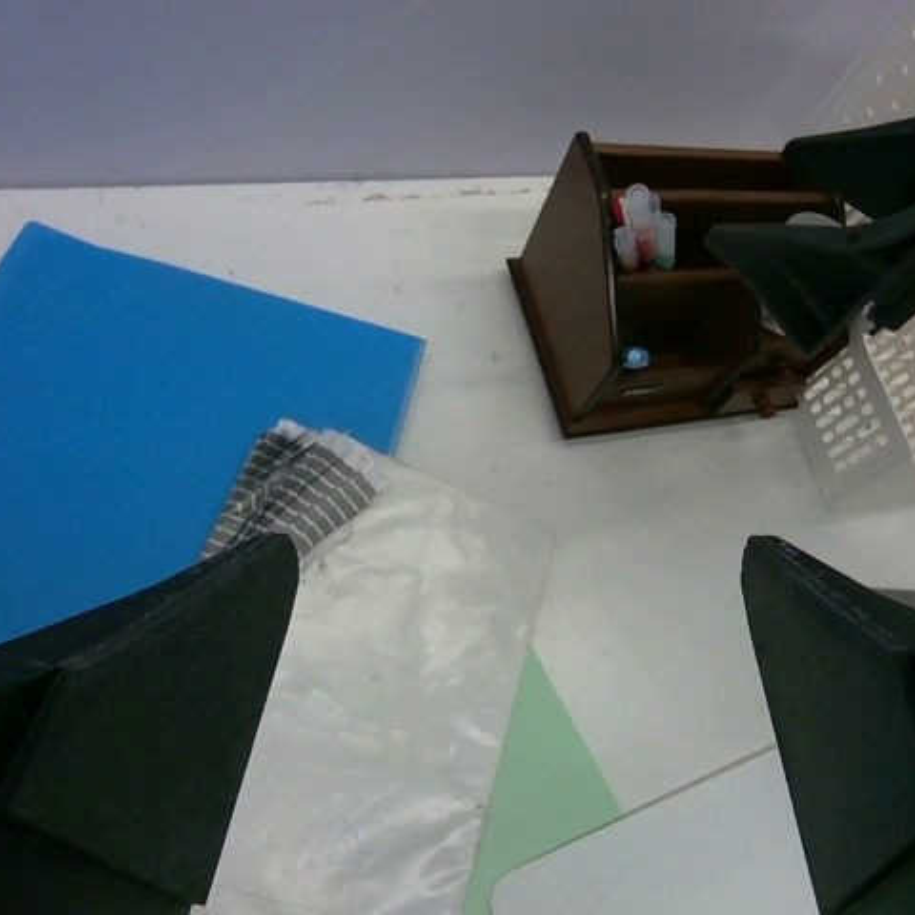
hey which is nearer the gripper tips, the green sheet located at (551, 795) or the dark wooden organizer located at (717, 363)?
the green sheet
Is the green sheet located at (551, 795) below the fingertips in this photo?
yes
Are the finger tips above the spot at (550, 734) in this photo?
yes
